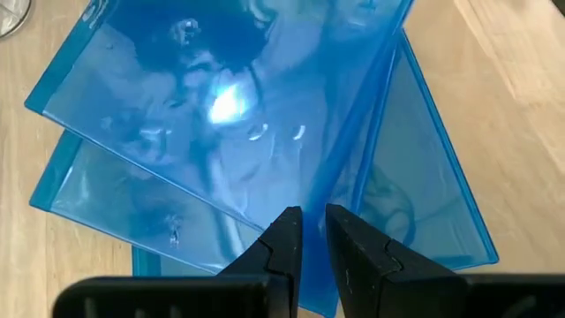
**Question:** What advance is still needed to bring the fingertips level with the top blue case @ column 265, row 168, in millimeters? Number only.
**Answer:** 45

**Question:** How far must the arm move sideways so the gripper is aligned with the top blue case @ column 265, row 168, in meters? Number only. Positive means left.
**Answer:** 0.021

